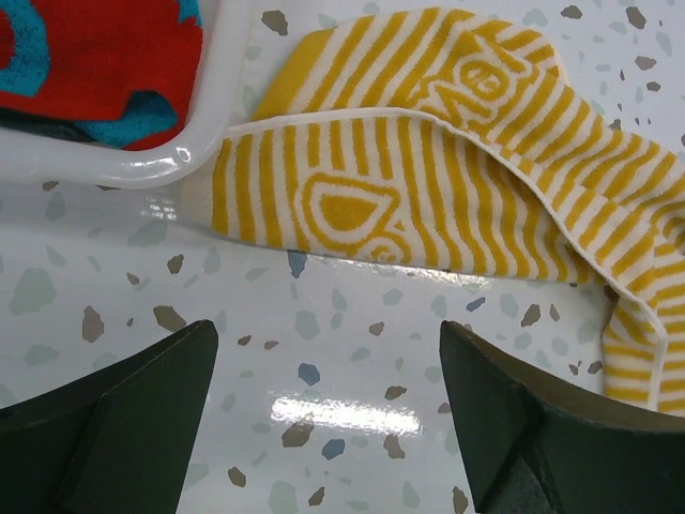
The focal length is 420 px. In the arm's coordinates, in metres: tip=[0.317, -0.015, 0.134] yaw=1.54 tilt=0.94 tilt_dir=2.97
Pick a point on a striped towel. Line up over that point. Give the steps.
Striped towel: pixel (443, 150)
Where the gripper would land: (297, 313)
Gap right in the image: about 0.097 m
Gap up in the image: about 0.111 m
Image right, in the arm's axes = (cos(yaw), sin(yaw)) = (cos(1.54), sin(1.54)) = (0.031, 1.000)
Image up, in the arm's axes = (-sin(yaw), cos(yaw)) = (-1.000, 0.031)
Move = gap right * image right + gap up * image up = 0.097 * (0.031, 1.000) + 0.111 * (-1.000, 0.031) = (-0.108, 0.100) m
Target = tip + move = (0.317, -0.015) + (-0.108, 0.100) = (0.209, 0.085) m
Distance to move = sqrt((-0.108)^2 + 0.100^2) = 0.147 m
Lined up to begin with (within 0.02 m)? 0.147 >= 0.02, so no
